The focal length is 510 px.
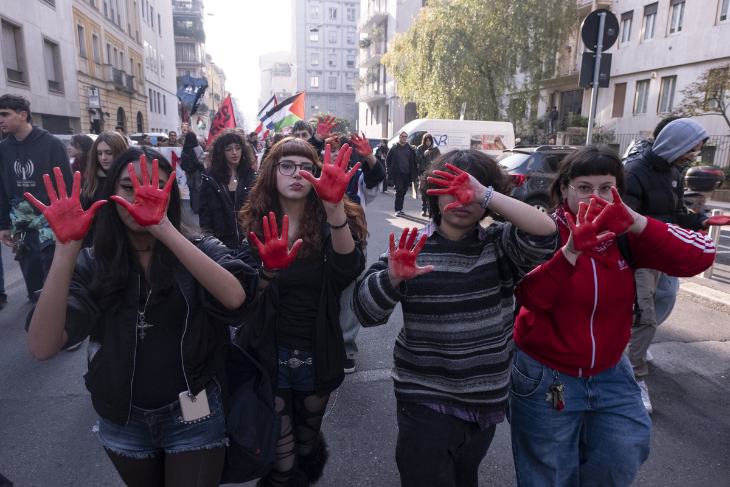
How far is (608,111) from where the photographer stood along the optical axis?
76.8ft

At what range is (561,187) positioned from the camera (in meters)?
2.28

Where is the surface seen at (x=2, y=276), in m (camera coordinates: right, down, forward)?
(-3.99, 0.36, 5.57)

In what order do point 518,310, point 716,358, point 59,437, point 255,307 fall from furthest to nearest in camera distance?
point 716,358, point 59,437, point 518,310, point 255,307

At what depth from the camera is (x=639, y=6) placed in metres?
21.5

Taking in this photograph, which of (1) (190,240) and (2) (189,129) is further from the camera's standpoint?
(2) (189,129)

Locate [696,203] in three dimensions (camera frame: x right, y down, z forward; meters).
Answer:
(2.58, -0.32, 3.96)

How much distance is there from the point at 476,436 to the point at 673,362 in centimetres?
319

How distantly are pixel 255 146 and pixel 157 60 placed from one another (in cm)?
3040

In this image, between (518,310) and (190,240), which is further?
(518,310)

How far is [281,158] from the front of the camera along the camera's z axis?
8.41 feet

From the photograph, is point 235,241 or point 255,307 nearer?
point 255,307

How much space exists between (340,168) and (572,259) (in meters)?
0.90

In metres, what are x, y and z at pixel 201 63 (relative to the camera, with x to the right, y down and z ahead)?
(-21.26, -23.39, 65.75)

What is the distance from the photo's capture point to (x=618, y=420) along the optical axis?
1.93 metres

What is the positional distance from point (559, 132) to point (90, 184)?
2384 cm

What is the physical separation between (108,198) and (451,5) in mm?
23377

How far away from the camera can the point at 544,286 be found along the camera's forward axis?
186 centimetres

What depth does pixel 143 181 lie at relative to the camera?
5.26 feet

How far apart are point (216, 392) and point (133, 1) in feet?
134

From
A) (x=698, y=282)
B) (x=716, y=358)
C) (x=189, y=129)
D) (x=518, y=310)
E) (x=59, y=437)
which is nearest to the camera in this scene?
(x=518, y=310)

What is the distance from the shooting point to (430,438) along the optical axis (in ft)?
6.15

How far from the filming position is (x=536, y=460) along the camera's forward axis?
6.64 feet
